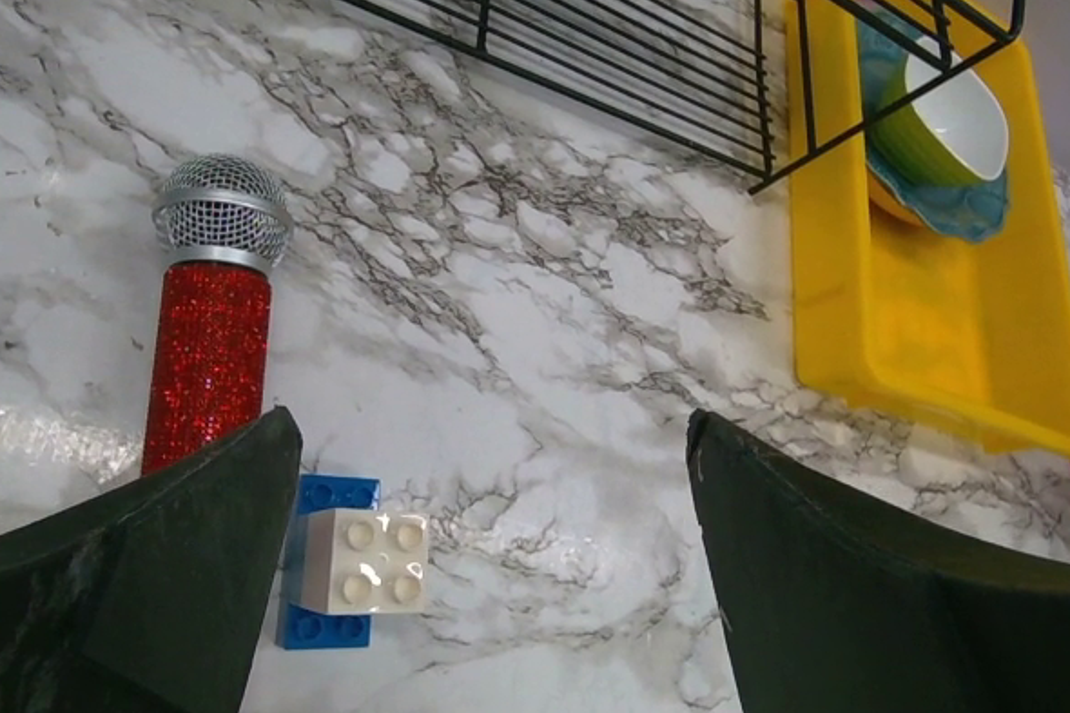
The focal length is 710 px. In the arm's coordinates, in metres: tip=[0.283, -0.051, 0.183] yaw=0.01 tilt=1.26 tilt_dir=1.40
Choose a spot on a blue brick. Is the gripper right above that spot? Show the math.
Blue brick: at (312, 626)
Going straight down, the gripper lands at: (311, 502)
Gap right in the image ≈ 0.007 m
Gap up in the image ≈ -0.045 m
Image right, in the arm's axes = (cos(yaw), sin(yaw)) = (cos(0.01), sin(0.01)) = (1.000, 0.010)
Image up, in the arm's axes = (-sin(yaw), cos(yaw)) = (-0.010, 1.000)
Move = gap right × image right + gap up × image up = 0.007 × (1.000, 0.010) + (-0.045) × (-0.010, 1.000) = (0.007, -0.045) m
Target = tip + move = (0.283, -0.051) + (0.007, -0.045) = (0.290, -0.096) m
Distance to move = √(0.007² + (-0.045)²) = 0.046 m
Lined up (within 0.02 m)? 0.046 ≥ 0.02, so no
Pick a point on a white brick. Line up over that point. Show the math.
White brick: at (367, 559)
Going straight down, the gripper lands at: (311, 502)
Gap right in the image ≈ 0.007 m
Gap up in the image ≈ -0.023 m
Image right, in the arm's axes = (cos(yaw), sin(yaw)) = (cos(0.01), sin(0.01)) = (1.000, 0.010)
Image up, in the arm's axes = (-sin(yaw), cos(yaw)) = (-0.010, 1.000)
Move = gap right × image right + gap up × image up = 0.007 × (1.000, 0.010) + (-0.023) × (-0.010, 1.000) = (0.007, -0.023) m
Target = tip + move = (0.283, -0.051) + (0.007, -0.023) = (0.290, -0.074) m
Distance to move = √(0.007² + (-0.023)²) = 0.024 m
Lined up before moving (within 0.02 m)? 0.024 ≥ 0.02, so no
